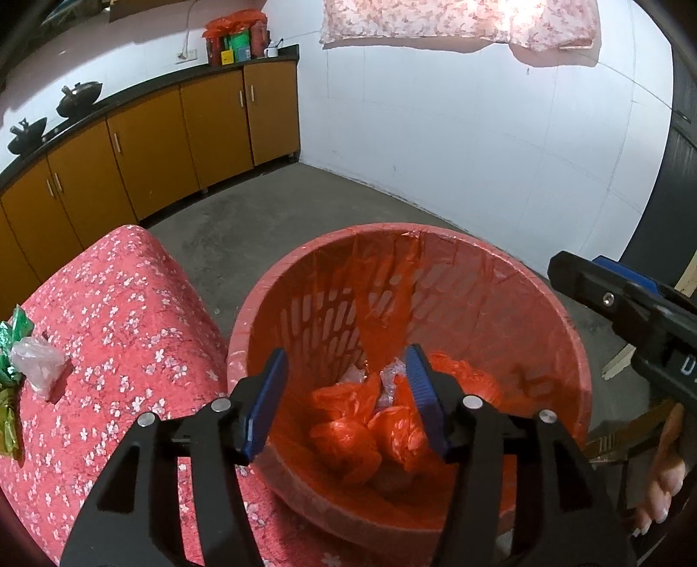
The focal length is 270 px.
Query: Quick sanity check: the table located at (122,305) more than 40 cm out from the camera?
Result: No.
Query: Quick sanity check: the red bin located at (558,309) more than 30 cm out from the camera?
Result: No.
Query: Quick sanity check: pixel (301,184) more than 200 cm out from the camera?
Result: No.
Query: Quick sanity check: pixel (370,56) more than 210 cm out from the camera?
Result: No.
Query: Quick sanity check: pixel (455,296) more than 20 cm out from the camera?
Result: Yes.
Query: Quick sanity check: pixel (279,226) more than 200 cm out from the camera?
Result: No.
